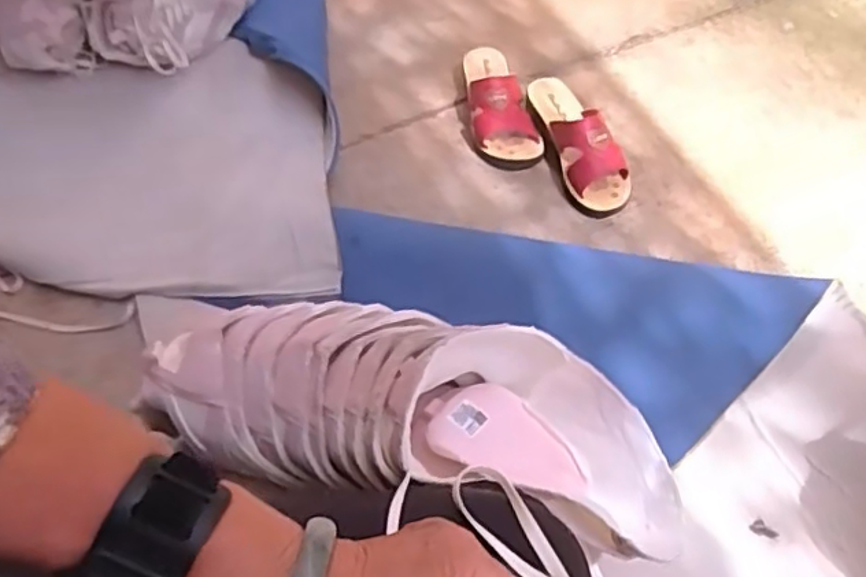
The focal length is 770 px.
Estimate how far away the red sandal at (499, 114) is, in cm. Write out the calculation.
Edges: (471, 50), (520, 168)
True span ≈ 18.2 cm
Span in the image = √((520 - 471)² + (168 - 50)²) = 128 px
Distance = focal length · true span / span in the image = 770 · 18.2 / 128 = 109.5 cm
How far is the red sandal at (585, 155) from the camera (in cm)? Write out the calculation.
Edges: (554, 77), (613, 214)
True span ≈ 20.2 cm
Span in the image = √((613 - 554)² + (214 - 77)²) = 149 px
Distance = focal length · true span / span in the image = 770 · 20.2 / 149 = 104.4 cm
